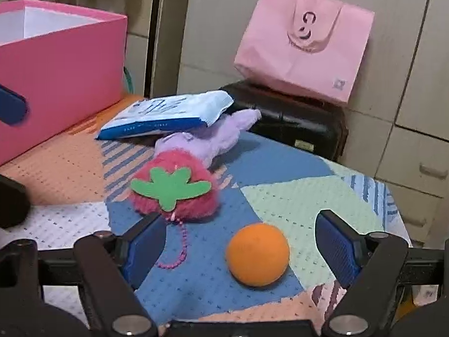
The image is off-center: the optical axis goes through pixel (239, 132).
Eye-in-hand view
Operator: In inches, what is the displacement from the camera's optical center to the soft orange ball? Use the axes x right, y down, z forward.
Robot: 0.5, 2.8, 8.6
